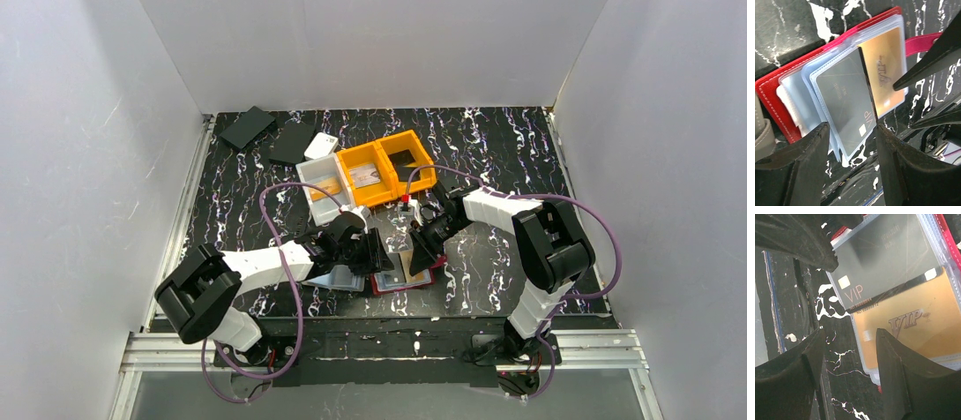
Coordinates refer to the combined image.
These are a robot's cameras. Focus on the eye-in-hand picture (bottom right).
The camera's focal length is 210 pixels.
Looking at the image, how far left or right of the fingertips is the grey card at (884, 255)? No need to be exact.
Estimate: 0.03m to the right.
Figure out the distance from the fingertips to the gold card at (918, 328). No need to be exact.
0.05m, roughly.
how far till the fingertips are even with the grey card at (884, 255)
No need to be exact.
Approx. 0.06m.
